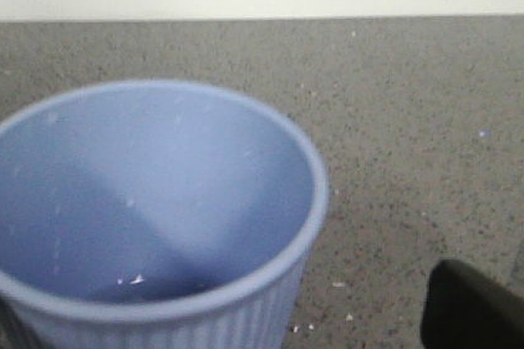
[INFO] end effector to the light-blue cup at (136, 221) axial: 7.2 centimeters
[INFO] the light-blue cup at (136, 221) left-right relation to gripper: Left
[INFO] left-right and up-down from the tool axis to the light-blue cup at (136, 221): Left 2.3 centimeters / down 2.0 centimeters
